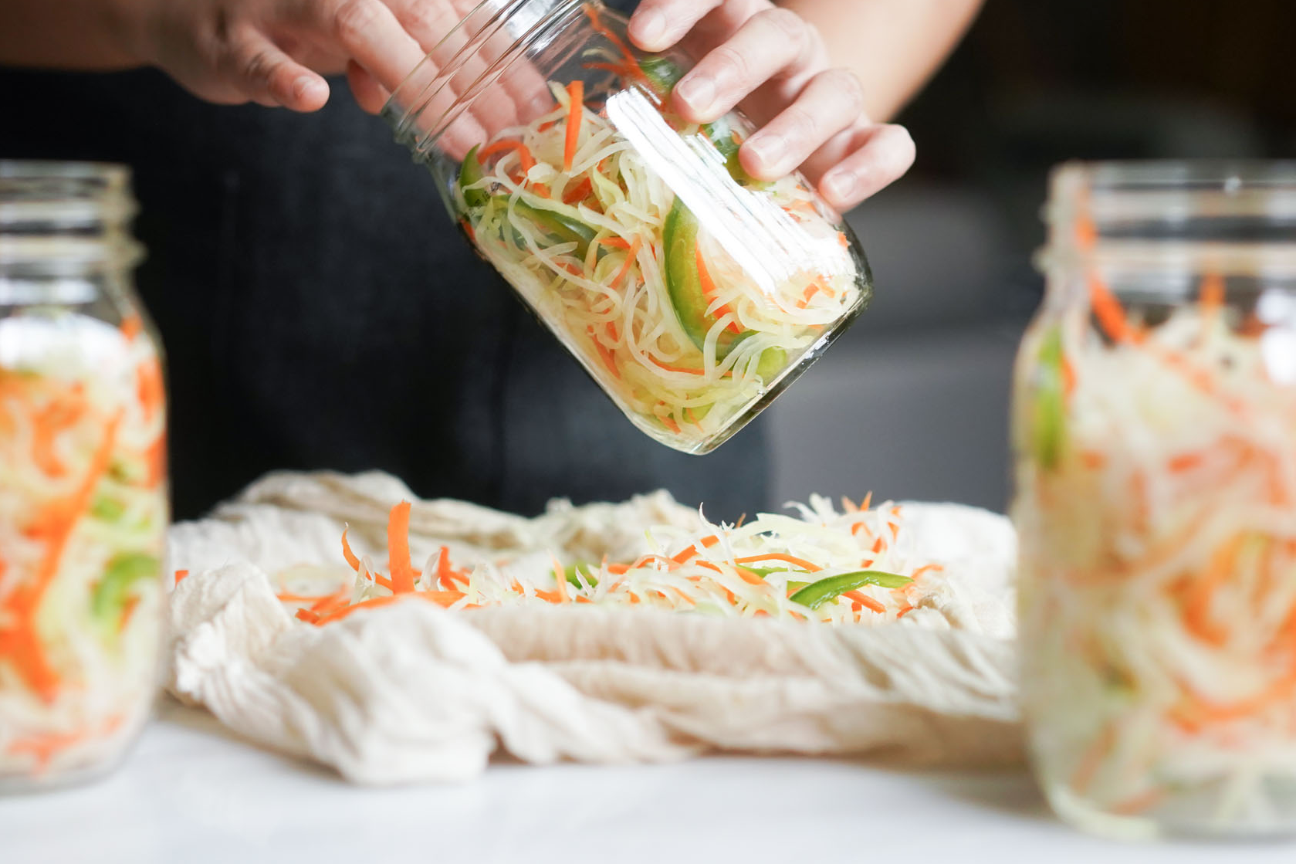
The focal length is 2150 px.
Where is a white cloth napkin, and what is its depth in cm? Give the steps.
Position in the image: (570, 652)
Edge pixels: (175, 621), (1009, 671)
Size in pixels = √((1009 − 175)² + (671 − 621)²) = 835 px
True size ≈ 25.0 cm
Depth = focal length × true size ÷ size in pixels = 2150 × 25.0 ÷ 835 = 64.4 cm
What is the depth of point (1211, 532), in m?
0.547
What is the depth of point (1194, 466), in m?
0.550
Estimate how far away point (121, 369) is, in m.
0.594
